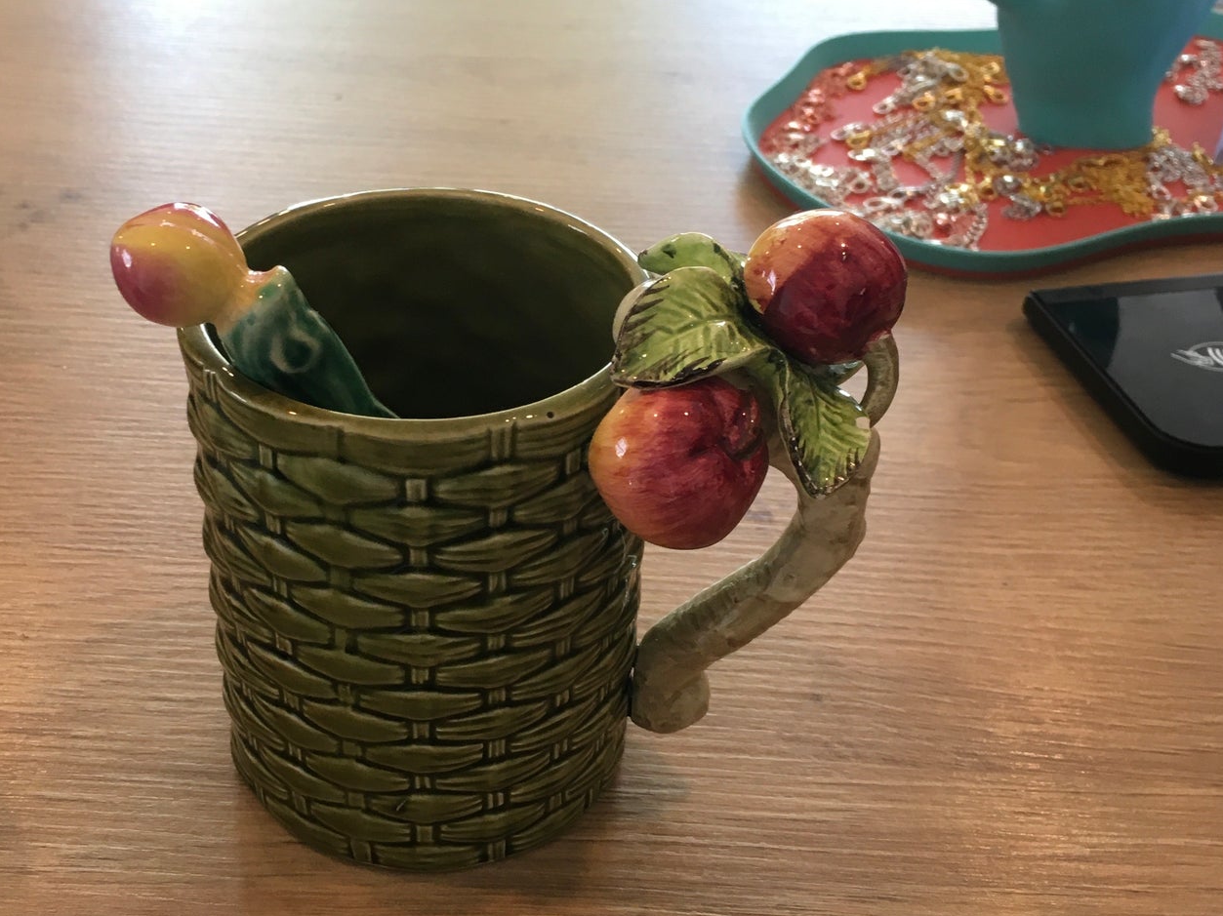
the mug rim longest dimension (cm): 8.8
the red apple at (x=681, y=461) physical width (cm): 3.1
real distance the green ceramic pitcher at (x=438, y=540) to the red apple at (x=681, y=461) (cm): 6.0
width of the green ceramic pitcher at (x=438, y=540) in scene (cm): 13.7
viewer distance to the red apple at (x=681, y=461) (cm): 40.4
